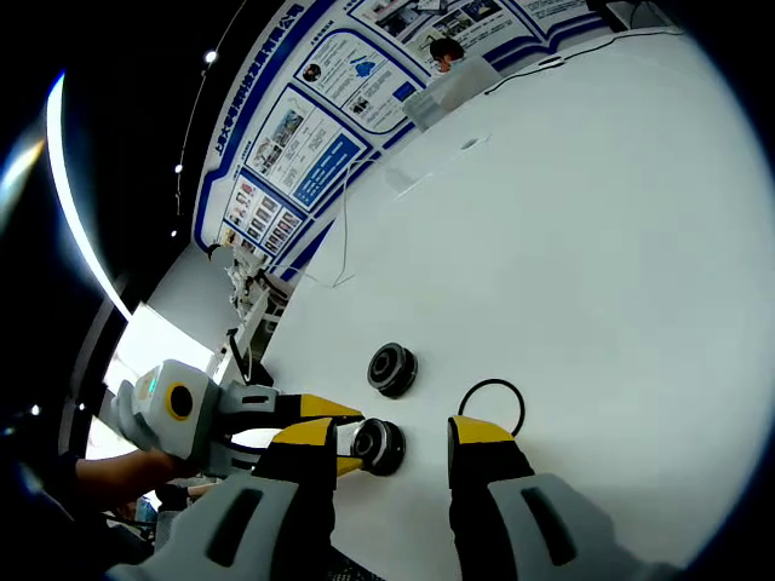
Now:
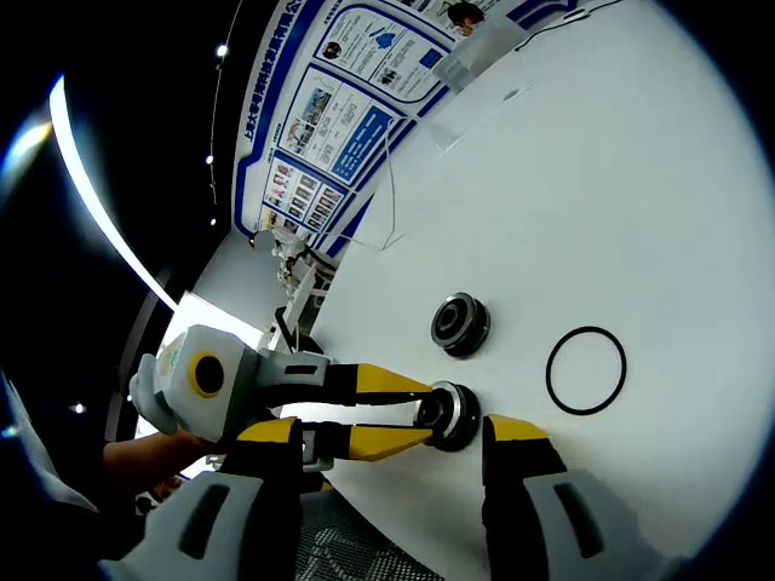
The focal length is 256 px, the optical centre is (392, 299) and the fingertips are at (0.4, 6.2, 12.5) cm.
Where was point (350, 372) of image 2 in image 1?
[295, 401]
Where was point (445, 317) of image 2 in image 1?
[378, 364]
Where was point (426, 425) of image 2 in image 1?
[360, 454]
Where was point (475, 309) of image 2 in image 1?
[404, 357]
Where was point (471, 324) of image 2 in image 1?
[400, 371]
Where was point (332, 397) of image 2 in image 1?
[280, 422]
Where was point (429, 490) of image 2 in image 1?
[367, 508]
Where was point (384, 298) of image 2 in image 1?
[330, 336]
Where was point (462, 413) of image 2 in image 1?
[388, 445]
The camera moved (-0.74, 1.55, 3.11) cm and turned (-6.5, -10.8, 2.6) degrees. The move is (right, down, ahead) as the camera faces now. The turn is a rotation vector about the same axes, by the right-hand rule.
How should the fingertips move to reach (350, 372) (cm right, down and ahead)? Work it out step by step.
Match in image 1: (295, 401)
Lens distortion: too large to triangulate
Depth by eye ≈ 15.8 cm
Right of the camera = (x - centre x) × depth / focal length = (350 - 392) × 15.8 / 256 = -2.6 cm
Down from the camera = (y - centre y) × depth / focal length = (372 - 299) × 15.8 / 256 = 4.5 cm
From the fingertips = (right, down, depth) - fingertips = (-2.6, 4.5, 15.8) - (0.4, 6.2, 12.5) = (-3.0, -1.7, 3.3) cm
Between the fingers? no
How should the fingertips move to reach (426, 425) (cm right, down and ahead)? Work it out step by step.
Match in image 1: (360, 454)
Lens distortion: too large to triangulate
Depth by eye ≈ 14.1 cm
Right of the camera ≈ 2.1 cm
Down from the camera ≈ 7.6 cm
From the fingertips = (right, down, depth) - fingertips = (2.1, 7.6, 14.1) - (0.4, 6.2, 12.5) = (1.7, 1.4, 1.6) cm
Between the fingers? no
